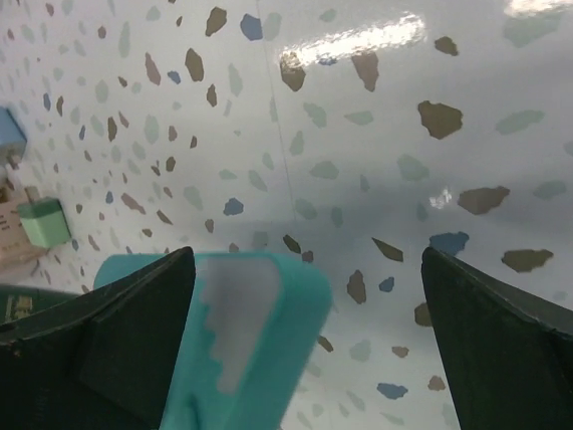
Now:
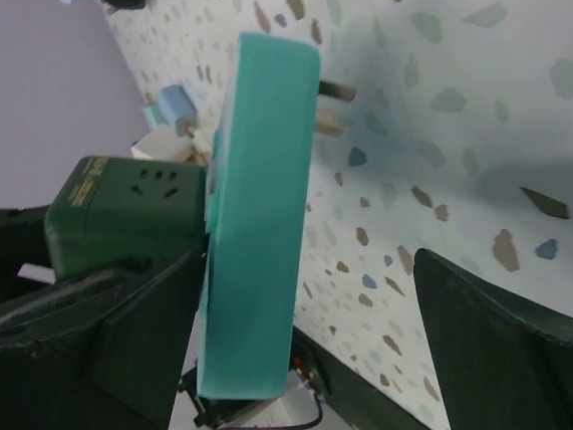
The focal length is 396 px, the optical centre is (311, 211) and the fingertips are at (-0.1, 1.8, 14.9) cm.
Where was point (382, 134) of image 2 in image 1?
[263, 189]
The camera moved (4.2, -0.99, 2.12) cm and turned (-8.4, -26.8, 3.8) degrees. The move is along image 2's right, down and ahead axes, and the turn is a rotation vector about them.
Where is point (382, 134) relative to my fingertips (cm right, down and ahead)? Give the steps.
In image 1: (263, 189)
Lens distortion: small
Without the rotation = (263, 189) rotated by (8.4, 26.8, -3.8) degrees = (452, 123)
Parallax in x = 452 - 382 = 70 px
Pixels from centre = 452 - 311 = 141 px
Depth = (focal length * move right - pixels from centre * move ahead) / parallax = (396 * 4.2 - 141 * 2.12) / 70 = (1663.2 - 298.92) / 70 = 1364.28 / 70 = 19.5 cm
Right of the camera = (x - centre x) * depth / focal length = (382 - 311) * 19.5 / 396 = 3.5 cm
Down from the camera = (y - centre y) * depth / focal length = (134 - 211) * 19.5 / 396 = -3.8 cm
Offset = (right, down, depth) - fingertips = (3.5, -3.8, 19.5) - (-0.1, 1.8, 14.9) = (3.6, -5.6, 4.6) cm
Between the fingers? no
